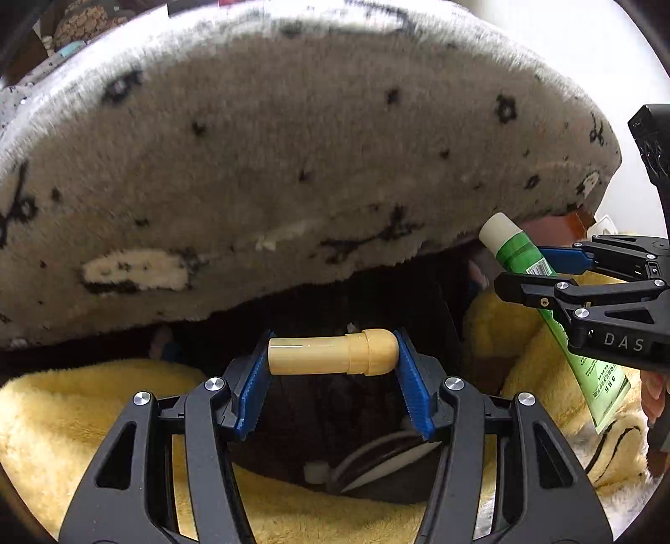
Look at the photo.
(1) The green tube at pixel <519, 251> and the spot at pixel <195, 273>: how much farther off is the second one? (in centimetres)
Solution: 3.6
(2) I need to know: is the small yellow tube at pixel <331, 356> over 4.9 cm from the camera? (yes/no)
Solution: Yes
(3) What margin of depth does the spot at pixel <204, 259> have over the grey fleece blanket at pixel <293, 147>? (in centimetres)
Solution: 4.0
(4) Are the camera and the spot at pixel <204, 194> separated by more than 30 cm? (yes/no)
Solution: No
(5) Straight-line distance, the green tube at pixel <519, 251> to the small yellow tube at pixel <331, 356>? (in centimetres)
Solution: 12.9
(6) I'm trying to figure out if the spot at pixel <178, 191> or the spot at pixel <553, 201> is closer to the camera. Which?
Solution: spot at pixel <178, 191>
